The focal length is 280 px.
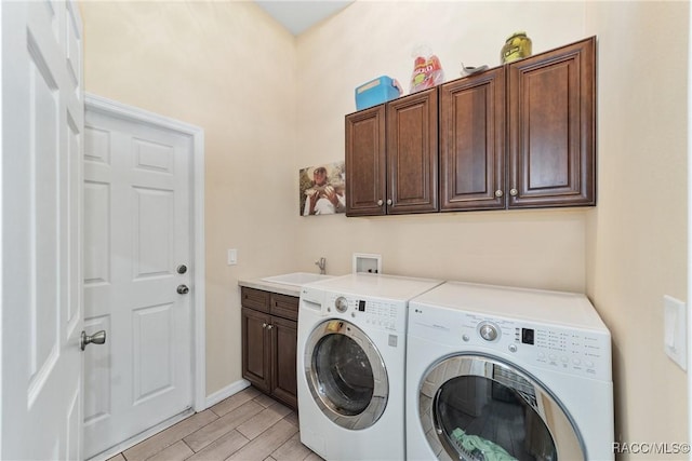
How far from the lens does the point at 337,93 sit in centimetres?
250

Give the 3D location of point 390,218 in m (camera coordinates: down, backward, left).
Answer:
(-0.09, -2.17, -0.35)

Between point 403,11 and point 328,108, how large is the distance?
93 centimetres

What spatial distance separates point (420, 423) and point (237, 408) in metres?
1.47

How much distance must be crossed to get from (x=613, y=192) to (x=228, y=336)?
8.05 feet

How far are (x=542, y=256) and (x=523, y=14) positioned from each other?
144cm

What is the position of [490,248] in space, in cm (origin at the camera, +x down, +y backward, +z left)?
(12, -174, -90)

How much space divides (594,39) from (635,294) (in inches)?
44.6

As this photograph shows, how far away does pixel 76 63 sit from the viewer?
3.40ft

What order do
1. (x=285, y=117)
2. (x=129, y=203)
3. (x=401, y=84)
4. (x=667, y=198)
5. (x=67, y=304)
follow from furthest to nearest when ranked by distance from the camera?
(x=285, y=117) > (x=401, y=84) > (x=129, y=203) > (x=67, y=304) > (x=667, y=198)

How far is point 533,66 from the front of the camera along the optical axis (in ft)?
4.34

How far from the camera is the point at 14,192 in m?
0.45

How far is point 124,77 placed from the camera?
5.53 feet

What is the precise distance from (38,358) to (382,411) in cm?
124

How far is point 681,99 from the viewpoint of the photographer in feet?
1.75

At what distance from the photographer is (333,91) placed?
2.52 meters

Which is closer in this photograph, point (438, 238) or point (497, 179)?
point (497, 179)

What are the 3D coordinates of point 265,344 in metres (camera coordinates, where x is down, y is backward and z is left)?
(0.87, -2.10, 0.61)

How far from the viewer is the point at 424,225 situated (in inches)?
78.8

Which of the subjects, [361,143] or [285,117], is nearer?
[361,143]

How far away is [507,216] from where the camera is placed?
168cm

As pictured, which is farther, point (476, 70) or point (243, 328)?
point (243, 328)

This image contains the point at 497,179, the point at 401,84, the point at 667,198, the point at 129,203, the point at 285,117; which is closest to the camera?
the point at 667,198
